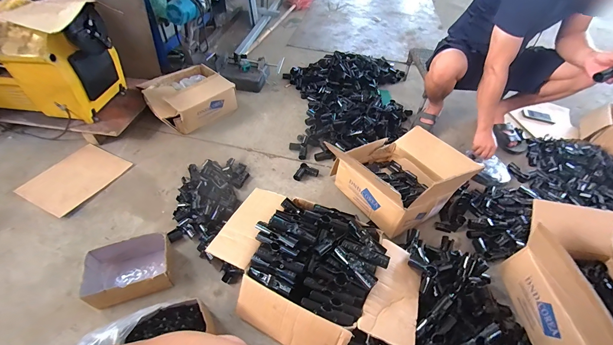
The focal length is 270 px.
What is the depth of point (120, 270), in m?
0.741
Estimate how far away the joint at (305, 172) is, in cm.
112.1
